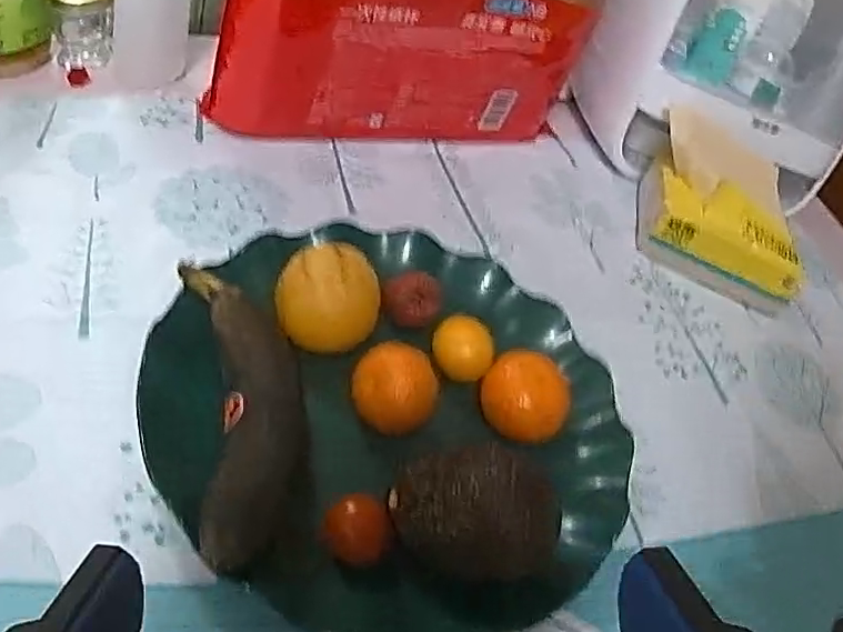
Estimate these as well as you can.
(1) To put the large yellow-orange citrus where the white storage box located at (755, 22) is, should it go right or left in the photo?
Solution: right
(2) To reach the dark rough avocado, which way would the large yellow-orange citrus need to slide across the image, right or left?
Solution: right
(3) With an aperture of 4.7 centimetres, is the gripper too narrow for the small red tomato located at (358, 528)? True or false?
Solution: false
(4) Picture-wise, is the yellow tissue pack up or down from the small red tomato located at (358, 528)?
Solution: up
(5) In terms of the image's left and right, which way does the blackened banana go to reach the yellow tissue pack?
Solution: right
